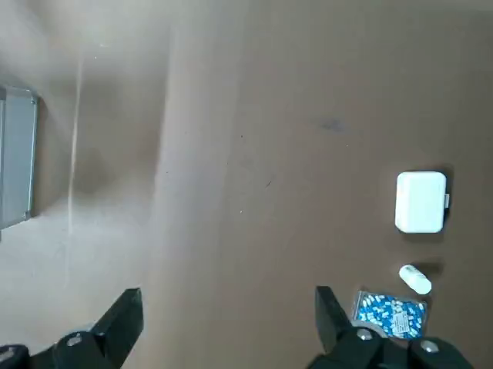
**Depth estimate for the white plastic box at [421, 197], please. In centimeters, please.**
Approximately 51.0 centimetres.

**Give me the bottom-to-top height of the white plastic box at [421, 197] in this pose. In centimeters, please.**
Approximately 3.9 centimetres.

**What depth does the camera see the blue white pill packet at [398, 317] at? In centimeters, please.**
Approximately 57.4 centimetres.

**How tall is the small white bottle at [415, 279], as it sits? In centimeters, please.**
Approximately 5.8 centimetres.

